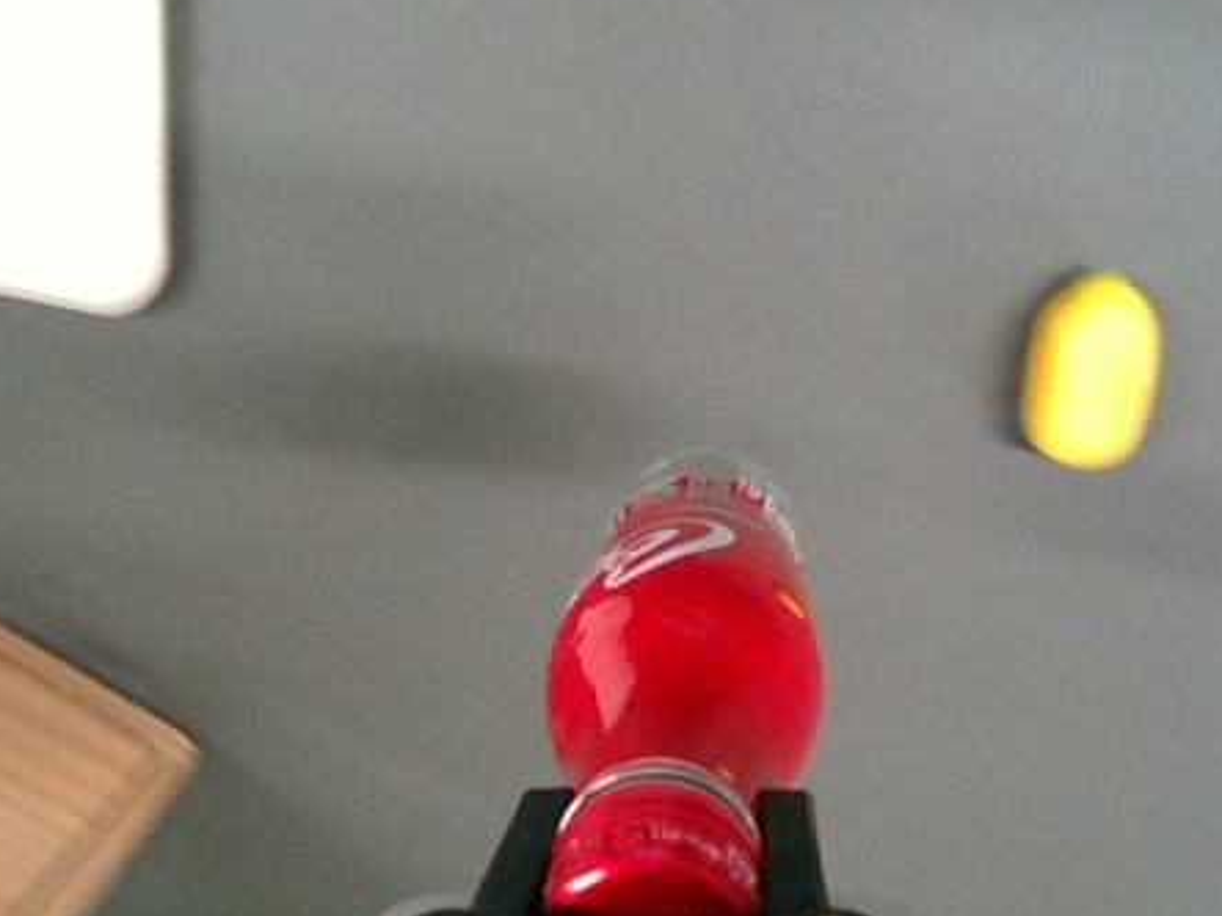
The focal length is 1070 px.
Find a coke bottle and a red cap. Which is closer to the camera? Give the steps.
Coke bottle: pixel (685, 666), depth ≈ 16.7 cm
Red cap: pixel (655, 873), depth ≈ 11.8 cm
Comparison: 11.8 < 16.7
Closer to the camera: red cap
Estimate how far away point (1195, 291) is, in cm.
47.5
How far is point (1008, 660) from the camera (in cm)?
55.9
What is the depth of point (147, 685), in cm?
58.7
